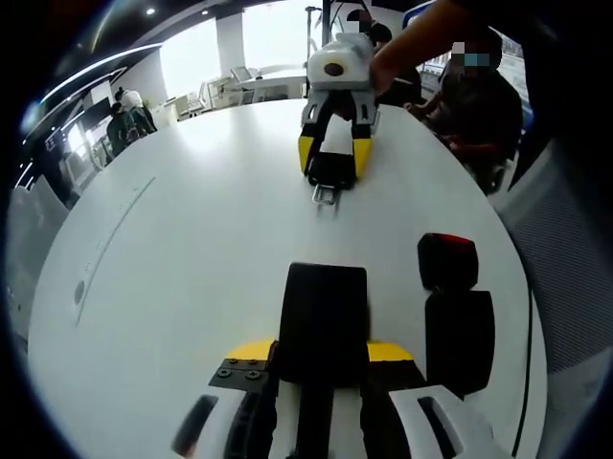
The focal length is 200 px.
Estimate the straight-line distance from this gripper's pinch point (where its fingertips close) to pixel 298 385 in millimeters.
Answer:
36

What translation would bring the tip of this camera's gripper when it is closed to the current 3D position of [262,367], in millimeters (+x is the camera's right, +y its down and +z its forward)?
(-27, -4, -40)

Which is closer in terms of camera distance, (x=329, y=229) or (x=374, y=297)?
(x=374, y=297)

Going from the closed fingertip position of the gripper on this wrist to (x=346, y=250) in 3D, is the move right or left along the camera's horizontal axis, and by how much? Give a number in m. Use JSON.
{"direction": "right", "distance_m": 0.022}

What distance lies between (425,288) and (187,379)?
0.199 metres

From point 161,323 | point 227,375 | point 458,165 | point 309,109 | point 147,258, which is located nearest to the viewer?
point 227,375

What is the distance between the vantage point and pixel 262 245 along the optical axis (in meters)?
0.174

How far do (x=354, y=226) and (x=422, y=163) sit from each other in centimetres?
19.0

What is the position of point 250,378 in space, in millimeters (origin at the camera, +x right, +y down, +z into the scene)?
(-27, 54, 66)

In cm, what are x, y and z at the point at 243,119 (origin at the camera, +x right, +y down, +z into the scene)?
(-17.9, -31.2, 40.8)

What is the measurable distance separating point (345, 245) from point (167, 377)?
0.618 ft

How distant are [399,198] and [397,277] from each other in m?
0.103

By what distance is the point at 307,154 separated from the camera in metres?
0.222

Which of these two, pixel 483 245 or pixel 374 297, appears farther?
pixel 483 245

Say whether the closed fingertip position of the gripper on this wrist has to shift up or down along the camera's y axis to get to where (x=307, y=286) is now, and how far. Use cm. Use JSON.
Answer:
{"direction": "up", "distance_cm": 3.5}

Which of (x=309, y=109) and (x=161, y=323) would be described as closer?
(x=161, y=323)

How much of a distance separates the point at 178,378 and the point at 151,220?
0.200 m

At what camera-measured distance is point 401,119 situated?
1.345 ft

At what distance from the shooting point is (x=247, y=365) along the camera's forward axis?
2.98 inches

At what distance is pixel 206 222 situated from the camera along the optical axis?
0.632 feet

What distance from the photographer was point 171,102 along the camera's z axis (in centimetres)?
236.5

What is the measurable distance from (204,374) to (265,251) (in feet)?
0.370

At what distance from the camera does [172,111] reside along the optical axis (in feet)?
8.118

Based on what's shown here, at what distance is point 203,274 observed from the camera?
15.5 centimetres

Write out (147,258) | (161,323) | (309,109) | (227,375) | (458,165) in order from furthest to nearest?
(458,165), (309,109), (147,258), (161,323), (227,375)

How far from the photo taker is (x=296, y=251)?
17.0 centimetres

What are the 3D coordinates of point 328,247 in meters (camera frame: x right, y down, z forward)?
(0.010, 0.002, 0.172)
